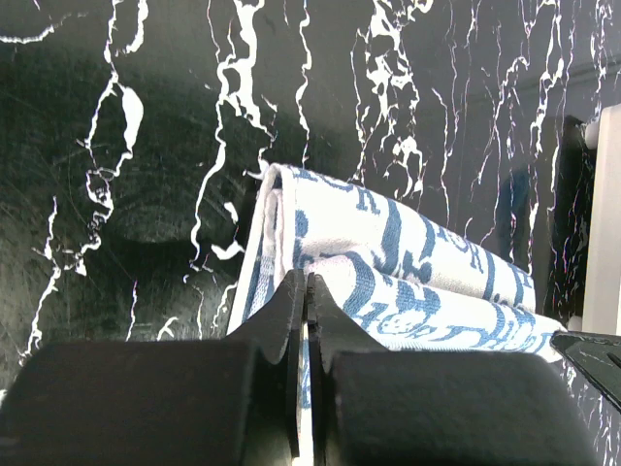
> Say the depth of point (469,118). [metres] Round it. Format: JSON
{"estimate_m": 0.31}
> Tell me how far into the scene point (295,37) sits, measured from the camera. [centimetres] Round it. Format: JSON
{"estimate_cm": 21}
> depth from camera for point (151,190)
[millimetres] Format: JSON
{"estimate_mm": 176}
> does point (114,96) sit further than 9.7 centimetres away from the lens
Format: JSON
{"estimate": true}
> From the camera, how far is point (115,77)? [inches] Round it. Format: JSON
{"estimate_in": 6}
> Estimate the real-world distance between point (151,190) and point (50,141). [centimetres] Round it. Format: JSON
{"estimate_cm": 4}
